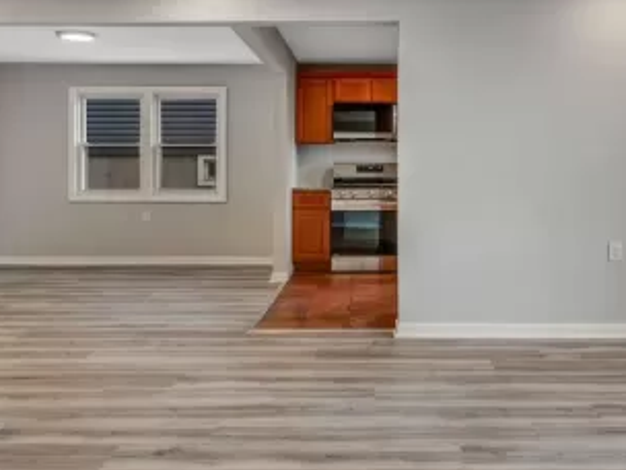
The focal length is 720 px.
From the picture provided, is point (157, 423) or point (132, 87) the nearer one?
point (157, 423)

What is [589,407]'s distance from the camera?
125 inches

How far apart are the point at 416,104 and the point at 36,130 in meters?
5.39

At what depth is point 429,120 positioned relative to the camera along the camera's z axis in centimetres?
437

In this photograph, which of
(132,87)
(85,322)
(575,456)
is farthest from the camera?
(132,87)

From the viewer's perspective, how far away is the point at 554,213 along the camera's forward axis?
4355mm

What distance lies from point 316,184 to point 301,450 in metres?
5.39

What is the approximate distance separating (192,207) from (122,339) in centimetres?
366

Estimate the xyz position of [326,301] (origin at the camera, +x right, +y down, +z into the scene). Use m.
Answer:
(0.12, 0.52, 5.79)

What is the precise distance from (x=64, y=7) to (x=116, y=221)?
3.98 meters

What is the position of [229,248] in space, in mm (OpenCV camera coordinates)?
(-914, 126, 8210)

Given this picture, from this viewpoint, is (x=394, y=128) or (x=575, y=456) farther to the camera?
(x=394, y=128)

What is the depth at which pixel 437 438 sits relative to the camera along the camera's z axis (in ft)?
9.46

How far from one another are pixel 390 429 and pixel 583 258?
204 centimetres

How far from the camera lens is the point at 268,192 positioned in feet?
26.7

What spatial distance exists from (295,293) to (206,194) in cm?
245

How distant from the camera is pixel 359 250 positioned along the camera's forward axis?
758 centimetres

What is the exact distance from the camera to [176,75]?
8.12m

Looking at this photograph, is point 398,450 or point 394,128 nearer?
point 398,450

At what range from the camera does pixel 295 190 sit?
7.58 metres

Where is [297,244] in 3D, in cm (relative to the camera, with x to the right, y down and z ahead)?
(-14, 8, 764)

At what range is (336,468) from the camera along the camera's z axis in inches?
103

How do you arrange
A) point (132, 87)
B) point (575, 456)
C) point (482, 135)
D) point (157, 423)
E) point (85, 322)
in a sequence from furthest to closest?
point (132, 87) > point (85, 322) > point (482, 135) > point (157, 423) > point (575, 456)
